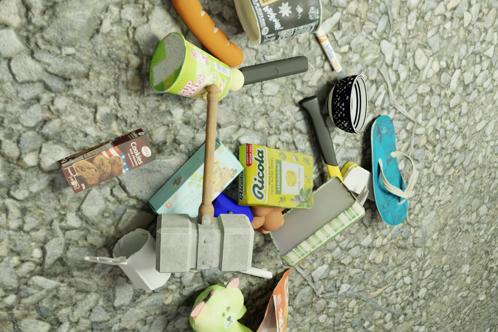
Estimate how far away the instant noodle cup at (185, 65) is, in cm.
74.0
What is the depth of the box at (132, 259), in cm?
80.5
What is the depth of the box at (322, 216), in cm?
98.1
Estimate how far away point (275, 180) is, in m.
0.90
